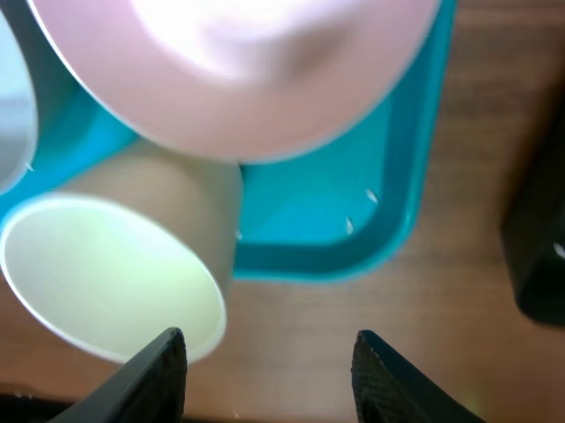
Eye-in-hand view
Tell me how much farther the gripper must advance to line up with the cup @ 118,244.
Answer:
Approx. 2.5 in.
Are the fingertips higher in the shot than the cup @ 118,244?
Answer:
No.
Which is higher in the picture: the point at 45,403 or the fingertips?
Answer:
The fingertips.
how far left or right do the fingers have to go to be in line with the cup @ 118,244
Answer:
2.4 in left.
